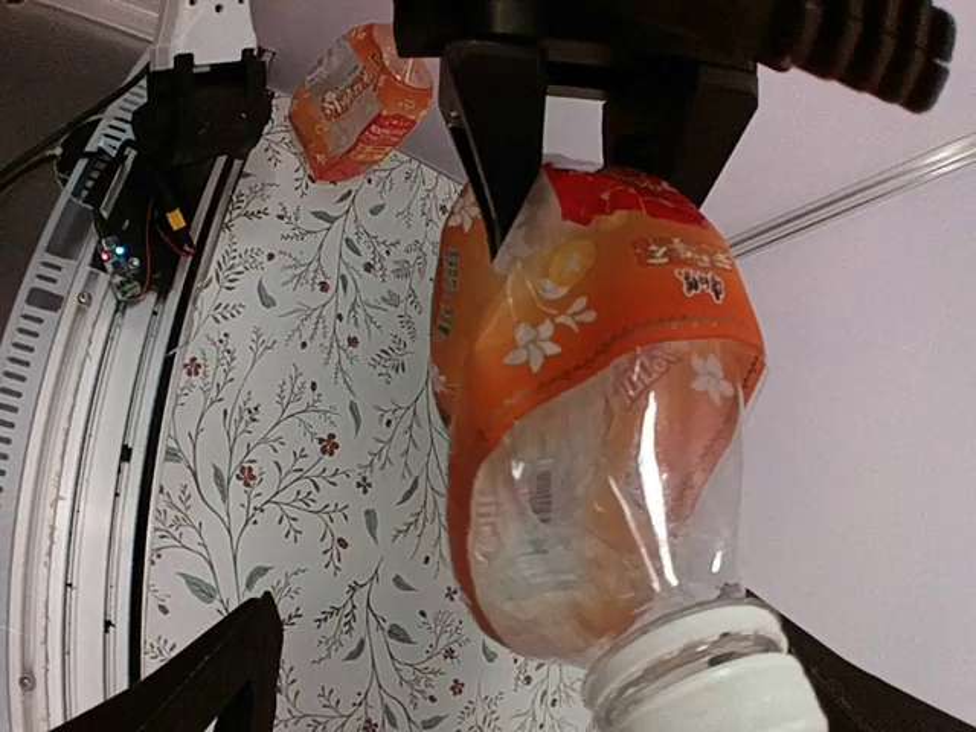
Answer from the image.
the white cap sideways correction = right: 1.0 inches
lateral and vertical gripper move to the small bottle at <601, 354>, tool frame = right: 0.7 inches; up: 2.1 inches
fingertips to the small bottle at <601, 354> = 2.2 inches
